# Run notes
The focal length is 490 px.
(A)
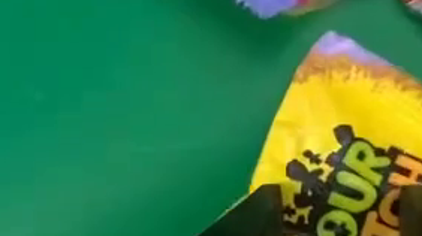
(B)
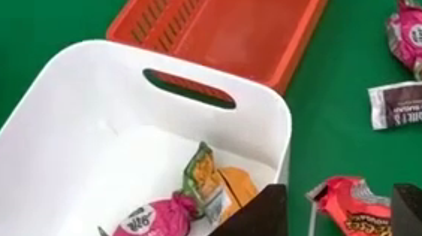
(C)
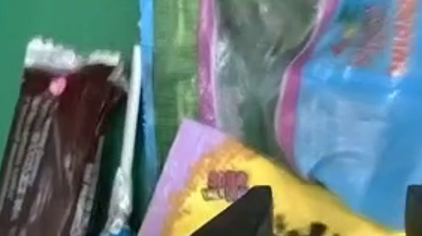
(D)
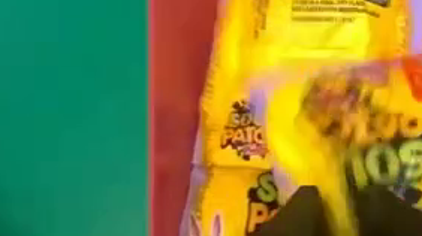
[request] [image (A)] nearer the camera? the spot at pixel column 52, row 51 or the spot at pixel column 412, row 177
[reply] the spot at pixel column 412, row 177
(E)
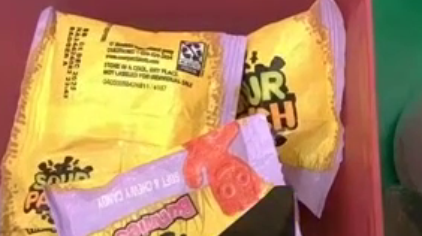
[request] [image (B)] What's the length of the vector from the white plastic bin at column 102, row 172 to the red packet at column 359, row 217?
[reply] roughly 16.2 centimetres
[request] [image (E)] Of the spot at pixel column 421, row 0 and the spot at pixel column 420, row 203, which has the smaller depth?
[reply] the spot at pixel column 420, row 203
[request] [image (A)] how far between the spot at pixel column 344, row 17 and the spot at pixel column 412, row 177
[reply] roughly 4.8 centimetres
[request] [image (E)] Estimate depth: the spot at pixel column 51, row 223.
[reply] roughly 16.2 centimetres
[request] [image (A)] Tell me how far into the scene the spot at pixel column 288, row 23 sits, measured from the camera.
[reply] roughly 12.7 centimetres
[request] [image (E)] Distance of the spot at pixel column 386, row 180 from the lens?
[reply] roughly 19.2 centimetres
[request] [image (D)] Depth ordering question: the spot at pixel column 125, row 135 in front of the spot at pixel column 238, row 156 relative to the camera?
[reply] no
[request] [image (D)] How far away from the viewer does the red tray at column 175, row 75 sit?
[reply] roughly 15.5 centimetres
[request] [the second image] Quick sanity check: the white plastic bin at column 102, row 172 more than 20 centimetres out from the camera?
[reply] yes
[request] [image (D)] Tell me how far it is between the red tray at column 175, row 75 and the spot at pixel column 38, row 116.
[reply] roughly 11.6 centimetres
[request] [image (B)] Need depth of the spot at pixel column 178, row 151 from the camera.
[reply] roughly 31.2 centimetres
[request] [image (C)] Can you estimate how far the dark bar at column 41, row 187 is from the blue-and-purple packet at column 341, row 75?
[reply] roughly 8.6 centimetres
